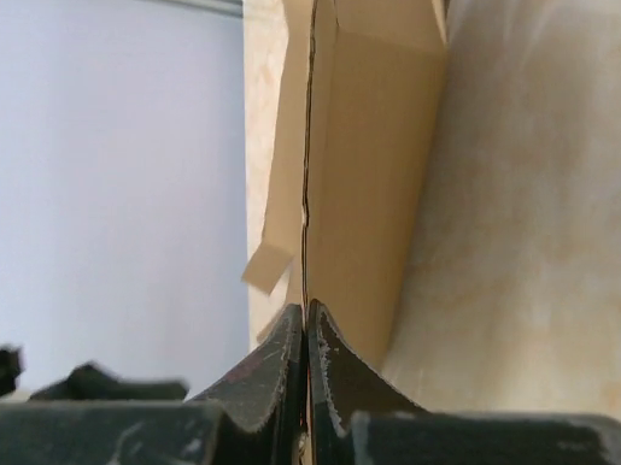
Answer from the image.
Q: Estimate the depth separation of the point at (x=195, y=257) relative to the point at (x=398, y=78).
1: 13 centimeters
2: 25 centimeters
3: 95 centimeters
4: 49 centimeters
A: 4: 49 centimeters
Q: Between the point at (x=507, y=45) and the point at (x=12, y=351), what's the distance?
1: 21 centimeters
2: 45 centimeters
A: 2: 45 centimeters
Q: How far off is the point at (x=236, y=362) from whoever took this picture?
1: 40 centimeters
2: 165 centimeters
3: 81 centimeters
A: 3: 81 centimeters
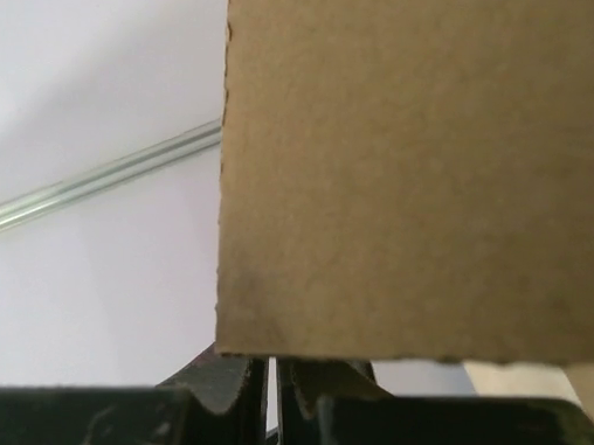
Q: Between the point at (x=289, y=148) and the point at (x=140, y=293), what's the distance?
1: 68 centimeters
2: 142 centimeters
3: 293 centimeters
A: 1: 68 centimeters
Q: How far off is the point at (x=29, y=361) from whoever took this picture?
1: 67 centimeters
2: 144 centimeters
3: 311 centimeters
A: 1: 67 centimeters
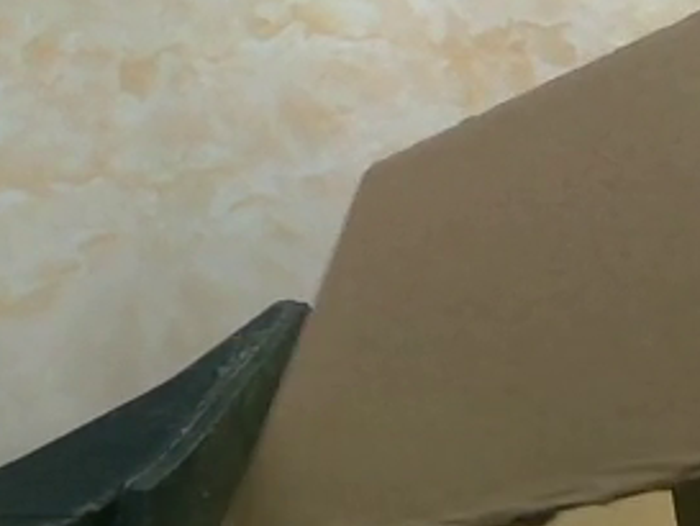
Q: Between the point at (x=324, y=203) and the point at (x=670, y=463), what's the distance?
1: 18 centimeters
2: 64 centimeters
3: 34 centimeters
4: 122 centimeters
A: 3: 34 centimeters
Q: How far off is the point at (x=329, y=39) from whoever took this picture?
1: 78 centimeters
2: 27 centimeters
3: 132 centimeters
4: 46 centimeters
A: 4: 46 centimeters
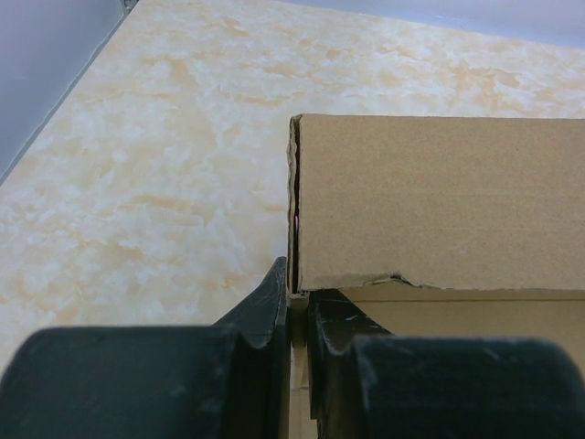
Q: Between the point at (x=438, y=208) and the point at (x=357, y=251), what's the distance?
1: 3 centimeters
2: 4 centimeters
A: 1: 3 centimeters
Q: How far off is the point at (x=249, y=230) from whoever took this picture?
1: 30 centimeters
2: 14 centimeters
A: 1: 30 centimeters
